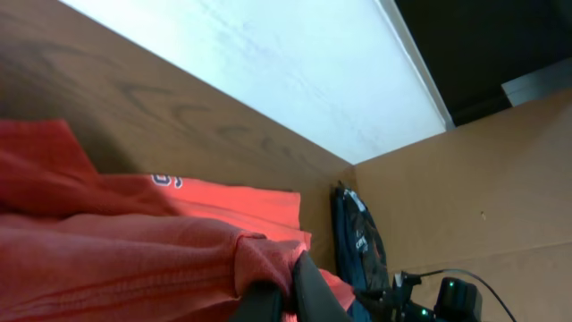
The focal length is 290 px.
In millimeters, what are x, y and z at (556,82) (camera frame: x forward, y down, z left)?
(869, -239, -812)

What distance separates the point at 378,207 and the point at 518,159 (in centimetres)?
44.7

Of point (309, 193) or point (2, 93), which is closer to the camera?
point (2, 93)

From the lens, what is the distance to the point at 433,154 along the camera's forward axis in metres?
1.006

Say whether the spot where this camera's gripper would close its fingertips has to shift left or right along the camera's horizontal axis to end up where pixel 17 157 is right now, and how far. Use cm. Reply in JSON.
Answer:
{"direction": "left", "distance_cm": 28.7}

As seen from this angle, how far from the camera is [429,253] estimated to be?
0.918 meters

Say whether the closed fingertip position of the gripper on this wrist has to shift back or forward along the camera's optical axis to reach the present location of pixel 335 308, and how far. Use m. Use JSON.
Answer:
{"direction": "back", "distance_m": 0.037}

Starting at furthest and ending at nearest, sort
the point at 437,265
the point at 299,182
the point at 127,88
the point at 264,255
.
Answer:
the point at 437,265, the point at 299,182, the point at 127,88, the point at 264,255

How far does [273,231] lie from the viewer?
619 millimetres

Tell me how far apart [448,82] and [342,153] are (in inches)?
15.69

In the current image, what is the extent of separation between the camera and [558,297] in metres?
0.731

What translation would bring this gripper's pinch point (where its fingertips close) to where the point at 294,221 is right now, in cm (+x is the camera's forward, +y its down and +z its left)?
(60.2, 10.9, -1.7)

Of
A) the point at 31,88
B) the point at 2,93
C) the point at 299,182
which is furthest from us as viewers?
the point at 299,182

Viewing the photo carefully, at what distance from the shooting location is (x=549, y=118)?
2.788 ft

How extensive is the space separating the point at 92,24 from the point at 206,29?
17.1 centimetres

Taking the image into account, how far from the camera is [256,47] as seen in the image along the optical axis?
0.552 meters

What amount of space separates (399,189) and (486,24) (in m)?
0.553

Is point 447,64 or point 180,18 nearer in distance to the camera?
point 180,18

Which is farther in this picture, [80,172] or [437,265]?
[437,265]

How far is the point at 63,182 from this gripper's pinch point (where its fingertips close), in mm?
349

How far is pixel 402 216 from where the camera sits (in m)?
1.000

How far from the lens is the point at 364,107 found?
80.2cm

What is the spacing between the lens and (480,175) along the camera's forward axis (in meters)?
0.903

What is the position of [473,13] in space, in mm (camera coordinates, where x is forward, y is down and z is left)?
(675, -348, -435)

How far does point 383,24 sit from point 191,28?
353 mm

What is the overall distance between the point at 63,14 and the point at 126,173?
24.6 cm

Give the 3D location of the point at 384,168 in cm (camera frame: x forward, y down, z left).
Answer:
(109.0, 2.5, -36.3)
